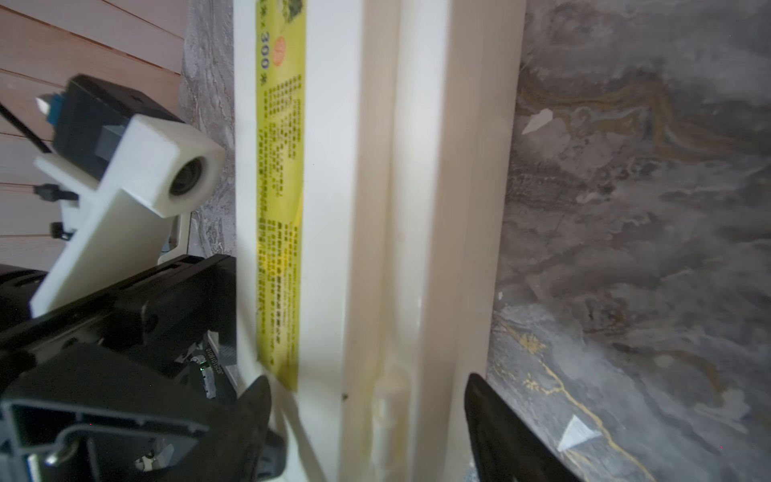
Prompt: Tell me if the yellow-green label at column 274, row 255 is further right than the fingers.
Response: nope

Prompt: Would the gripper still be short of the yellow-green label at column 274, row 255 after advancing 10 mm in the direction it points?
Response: yep

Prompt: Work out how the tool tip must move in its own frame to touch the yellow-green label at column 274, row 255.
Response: 35 mm left, 39 mm up, 21 mm forward

